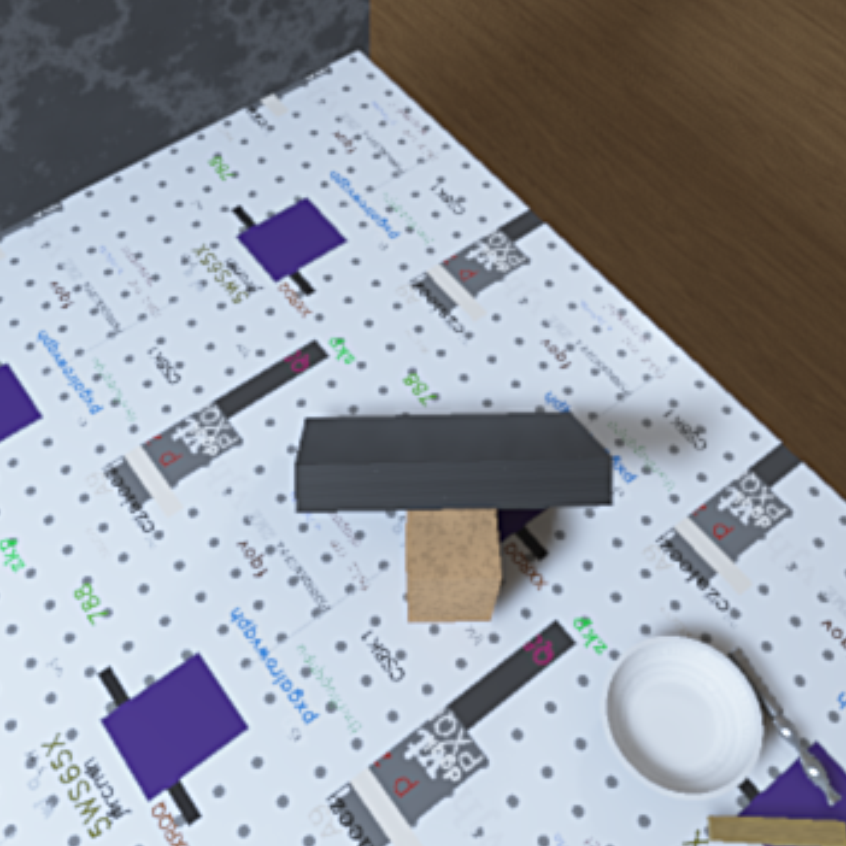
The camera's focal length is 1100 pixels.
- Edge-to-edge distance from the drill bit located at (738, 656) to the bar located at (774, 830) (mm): 8
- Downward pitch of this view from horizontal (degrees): 61
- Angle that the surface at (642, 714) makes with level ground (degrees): 2
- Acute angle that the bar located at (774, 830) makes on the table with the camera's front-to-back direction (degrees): 88
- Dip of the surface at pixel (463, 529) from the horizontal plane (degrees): 0
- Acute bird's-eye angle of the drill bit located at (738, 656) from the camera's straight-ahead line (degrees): 31
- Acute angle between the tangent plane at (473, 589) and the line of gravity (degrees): 1
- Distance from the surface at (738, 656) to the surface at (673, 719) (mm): 52
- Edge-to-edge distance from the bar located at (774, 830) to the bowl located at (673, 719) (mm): 12
